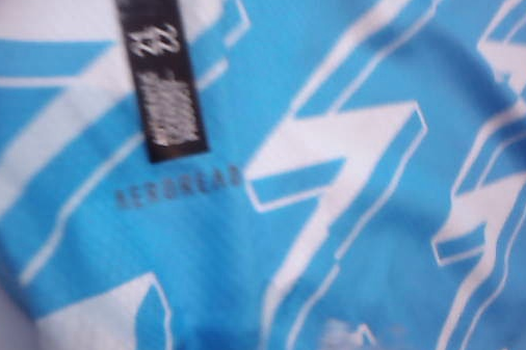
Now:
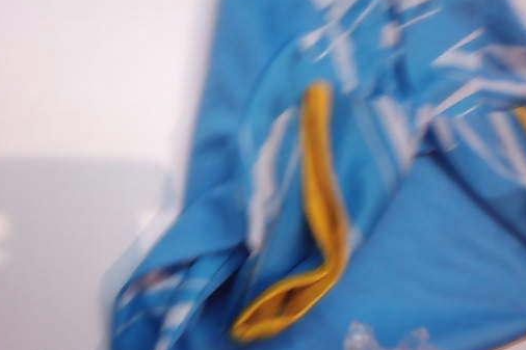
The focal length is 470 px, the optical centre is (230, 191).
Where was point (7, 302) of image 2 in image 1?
out of view
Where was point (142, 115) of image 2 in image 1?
out of view
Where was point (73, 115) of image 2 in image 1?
out of view
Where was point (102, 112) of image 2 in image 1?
out of view
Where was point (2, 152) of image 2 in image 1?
out of view
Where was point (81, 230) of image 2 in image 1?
out of view
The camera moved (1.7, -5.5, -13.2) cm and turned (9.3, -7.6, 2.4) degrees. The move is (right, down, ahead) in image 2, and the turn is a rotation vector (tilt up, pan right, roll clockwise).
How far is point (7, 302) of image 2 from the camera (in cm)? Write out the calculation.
Match in image 1: out of view, so can't triangulate
Depth ≈ 20.7 cm
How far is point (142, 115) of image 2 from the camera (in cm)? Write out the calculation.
Match in image 1: out of view, so can't triangulate
Depth ≈ 24.8 cm
